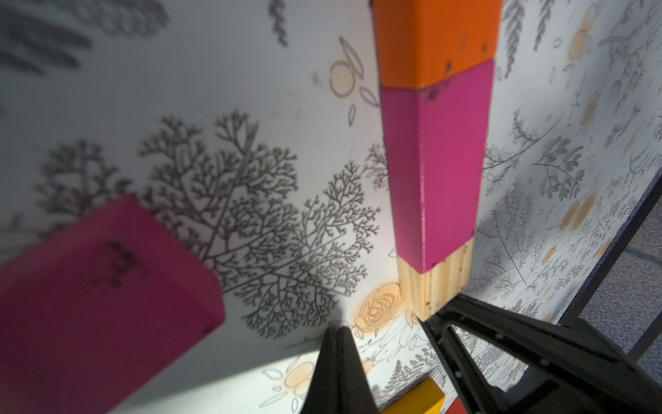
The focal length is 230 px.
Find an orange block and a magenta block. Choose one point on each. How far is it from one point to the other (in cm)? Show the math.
Orange block: at (435, 36), depth ≈ 4.9 cm
Magenta block: at (435, 119), depth ≈ 5.8 cm
Difference in the image plane ≈ 1.4 cm
Depth difference = 5.8 - 4.9 = 0.9 cm
Distance = √(difference in the image plane² + depth difference²) = √(1.4² + 0.9²) = 1.7 cm
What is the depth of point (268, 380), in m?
0.09
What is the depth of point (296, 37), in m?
0.05
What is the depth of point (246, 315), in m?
0.07
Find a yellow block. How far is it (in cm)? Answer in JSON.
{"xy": [424, 400], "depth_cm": 16.4}
